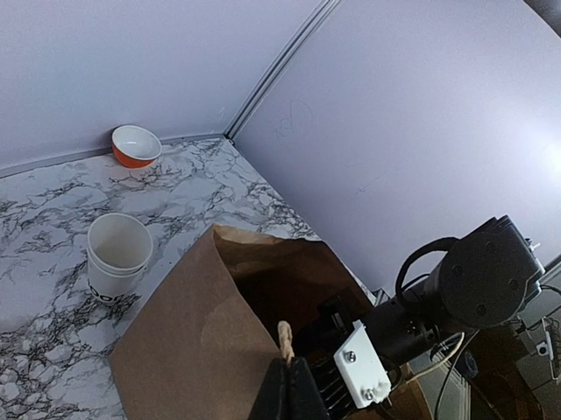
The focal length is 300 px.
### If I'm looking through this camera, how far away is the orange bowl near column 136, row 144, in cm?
The camera is 60.7 centimeters from the orange bowl near column 136, row 144.

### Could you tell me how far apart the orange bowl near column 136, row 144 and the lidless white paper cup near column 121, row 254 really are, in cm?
32.7 centimeters

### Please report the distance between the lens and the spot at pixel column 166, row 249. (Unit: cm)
Depth: 52.2 centimeters.

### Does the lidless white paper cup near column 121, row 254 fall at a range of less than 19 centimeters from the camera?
no

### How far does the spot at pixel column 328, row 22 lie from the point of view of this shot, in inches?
It's 29.4 inches away.

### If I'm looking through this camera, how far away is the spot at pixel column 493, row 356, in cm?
Depth: 229.6 centimeters.

